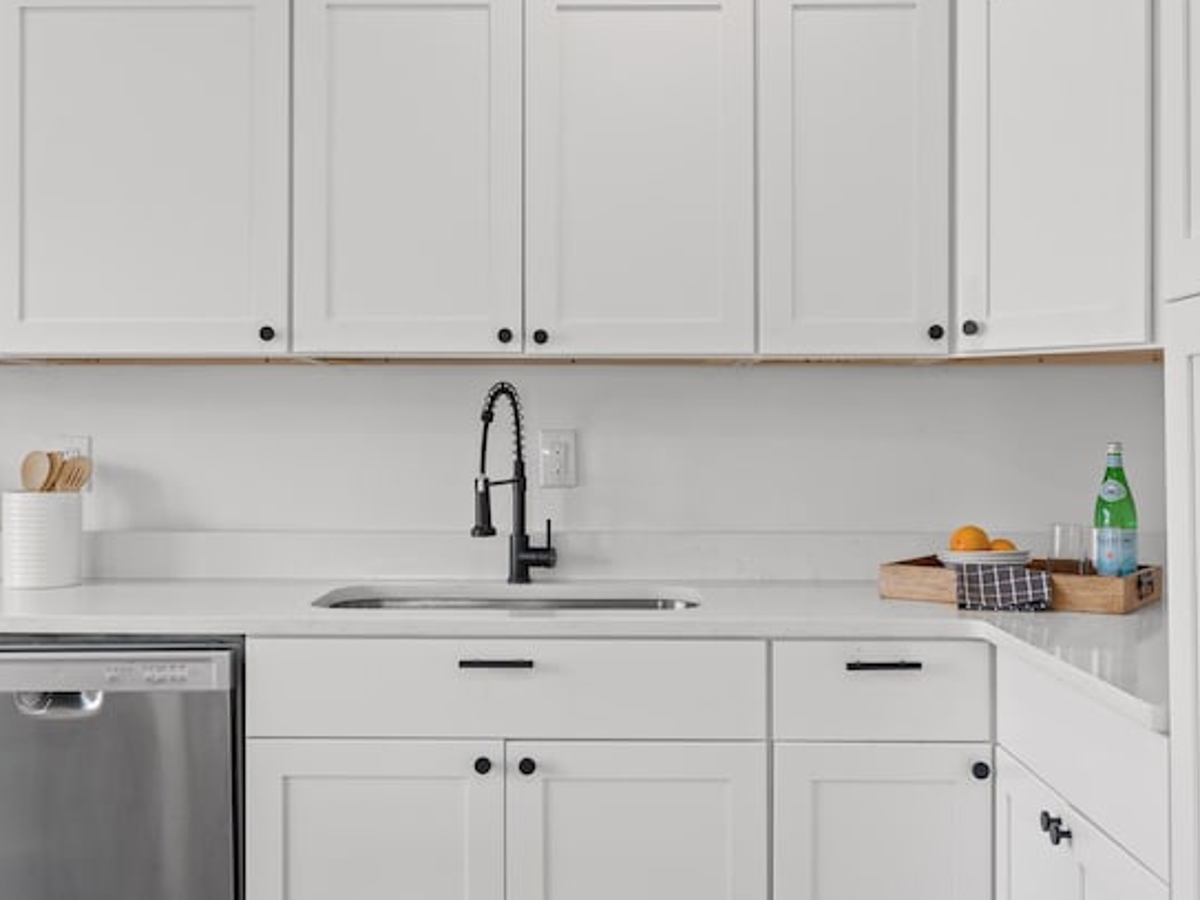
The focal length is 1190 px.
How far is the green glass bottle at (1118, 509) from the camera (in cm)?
218.0
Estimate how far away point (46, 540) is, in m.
2.396
